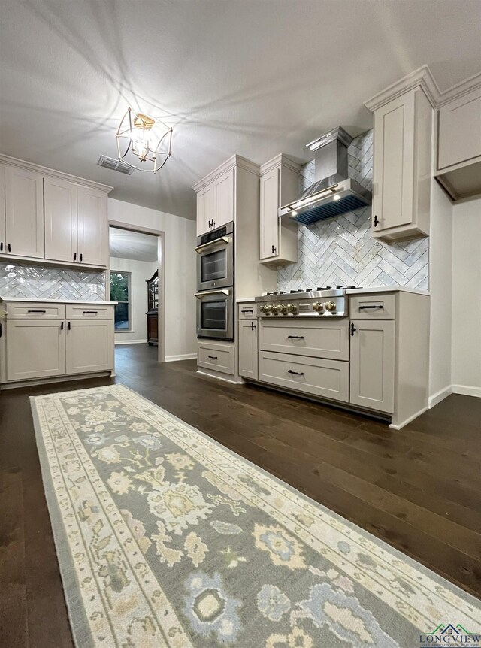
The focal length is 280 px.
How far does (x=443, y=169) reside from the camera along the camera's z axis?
7.27ft

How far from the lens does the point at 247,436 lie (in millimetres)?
1667

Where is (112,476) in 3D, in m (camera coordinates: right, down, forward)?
(-0.56, 0.67, 1.22)

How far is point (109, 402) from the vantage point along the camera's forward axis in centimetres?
233

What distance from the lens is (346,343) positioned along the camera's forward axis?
6.77ft

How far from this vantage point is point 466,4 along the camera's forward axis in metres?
1.57

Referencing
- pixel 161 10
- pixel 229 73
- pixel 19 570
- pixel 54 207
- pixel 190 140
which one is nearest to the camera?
pixel 19 570

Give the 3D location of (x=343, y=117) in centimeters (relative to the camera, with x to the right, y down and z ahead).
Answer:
(93, -187, 251)

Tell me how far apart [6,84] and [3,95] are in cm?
17

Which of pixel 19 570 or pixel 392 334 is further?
pixel 392 334

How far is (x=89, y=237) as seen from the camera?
3.70 meters

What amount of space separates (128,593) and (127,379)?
110 inches

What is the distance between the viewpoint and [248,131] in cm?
271

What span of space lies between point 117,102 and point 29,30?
25.6 inches

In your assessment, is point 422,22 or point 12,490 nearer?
point 12,490

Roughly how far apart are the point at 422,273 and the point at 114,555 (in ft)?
8.64

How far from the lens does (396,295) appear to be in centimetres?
178

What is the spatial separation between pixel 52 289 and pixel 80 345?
3.31 ft

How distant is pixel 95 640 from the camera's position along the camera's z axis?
0.59 meters

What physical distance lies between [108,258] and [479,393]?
4530 mm

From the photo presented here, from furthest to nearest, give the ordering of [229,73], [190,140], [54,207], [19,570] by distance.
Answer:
[54,207] > [190,140] > [229,73] > [19,570]

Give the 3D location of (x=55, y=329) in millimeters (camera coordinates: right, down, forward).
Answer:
(-2087, 63, 3129)

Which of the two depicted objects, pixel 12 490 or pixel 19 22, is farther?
pixel 19 22
